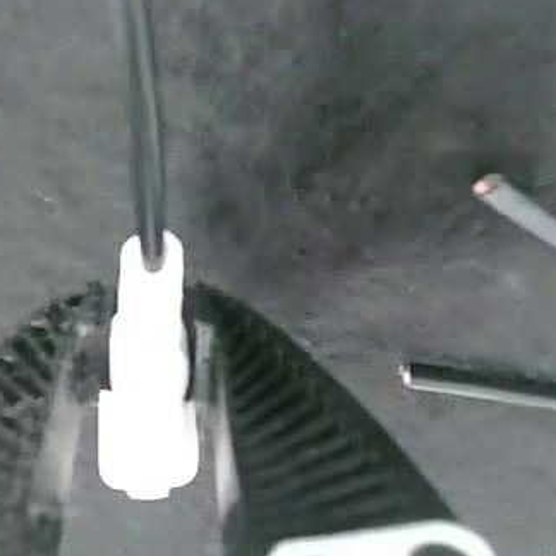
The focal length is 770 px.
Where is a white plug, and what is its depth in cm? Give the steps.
Pixel: (148, 438)
Endpoints: (110, 366), (189, 366)
Apparent size = 189 - 110 = 79 px
Physical size ~ 1.3 cm
Depth = focal length * physical size / apparent size = 770 * 1.3 / 79 = 12.7 cm
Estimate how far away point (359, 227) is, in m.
0.15
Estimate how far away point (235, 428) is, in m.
0.10
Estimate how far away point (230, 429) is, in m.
0.10
